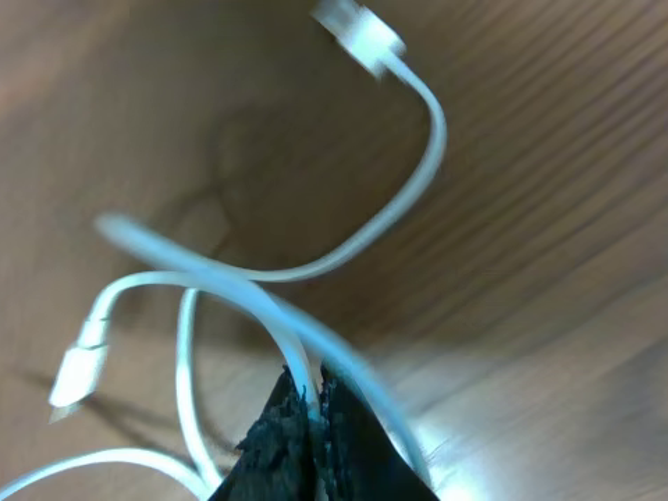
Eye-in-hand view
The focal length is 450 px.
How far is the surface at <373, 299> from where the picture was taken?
5.7 in
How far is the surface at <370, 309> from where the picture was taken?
5.6 in
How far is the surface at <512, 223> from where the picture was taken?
5.6 in
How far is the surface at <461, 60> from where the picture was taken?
5.7 in
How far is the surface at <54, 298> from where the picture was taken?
5.9 in
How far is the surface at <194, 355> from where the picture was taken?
5.8 in
